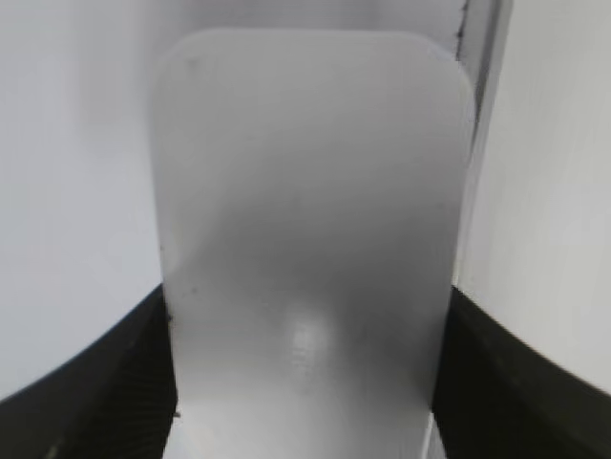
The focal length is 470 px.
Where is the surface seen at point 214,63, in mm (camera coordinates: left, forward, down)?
(19, 95, -30)

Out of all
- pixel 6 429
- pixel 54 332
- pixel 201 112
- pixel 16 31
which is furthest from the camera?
pixel 54 332

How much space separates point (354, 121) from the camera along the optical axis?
9.6 cm

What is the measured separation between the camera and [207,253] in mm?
106

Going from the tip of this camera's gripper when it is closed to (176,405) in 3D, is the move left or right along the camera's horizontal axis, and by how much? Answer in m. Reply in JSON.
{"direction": "left", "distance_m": 0.029}

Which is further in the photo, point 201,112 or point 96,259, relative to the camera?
point 96,259

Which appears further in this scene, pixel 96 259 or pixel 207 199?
pixel 96 259

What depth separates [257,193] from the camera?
4.01 inches

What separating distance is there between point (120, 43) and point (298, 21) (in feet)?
0.21

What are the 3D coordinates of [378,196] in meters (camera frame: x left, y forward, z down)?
(-0.015, 0.101, -0.003)

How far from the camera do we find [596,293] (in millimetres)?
222

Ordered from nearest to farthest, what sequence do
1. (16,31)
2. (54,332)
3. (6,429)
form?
(6,429) < (16,31) < (54,332)

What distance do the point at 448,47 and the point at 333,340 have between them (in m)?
0.12

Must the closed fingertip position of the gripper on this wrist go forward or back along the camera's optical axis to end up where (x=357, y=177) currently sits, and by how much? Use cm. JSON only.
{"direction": "back", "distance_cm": 2.1}

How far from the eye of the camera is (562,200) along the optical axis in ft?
0.68

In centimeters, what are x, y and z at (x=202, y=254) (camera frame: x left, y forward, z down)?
(2.4, 10.6, 1.0)

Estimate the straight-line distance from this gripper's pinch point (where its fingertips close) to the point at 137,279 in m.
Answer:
0.10

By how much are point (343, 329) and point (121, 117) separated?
0.12 meters

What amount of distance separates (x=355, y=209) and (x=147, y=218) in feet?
0.38

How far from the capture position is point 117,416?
0.251 ft

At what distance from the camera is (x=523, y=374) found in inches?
3.02

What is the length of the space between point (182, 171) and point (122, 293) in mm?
116

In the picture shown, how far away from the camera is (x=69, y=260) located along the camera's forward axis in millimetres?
191

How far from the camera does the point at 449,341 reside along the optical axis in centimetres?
9.7

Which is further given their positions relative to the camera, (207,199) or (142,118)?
(142,118)

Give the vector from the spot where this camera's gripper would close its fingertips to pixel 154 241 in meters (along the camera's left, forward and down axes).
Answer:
(0.062, 0.071, -0.013)
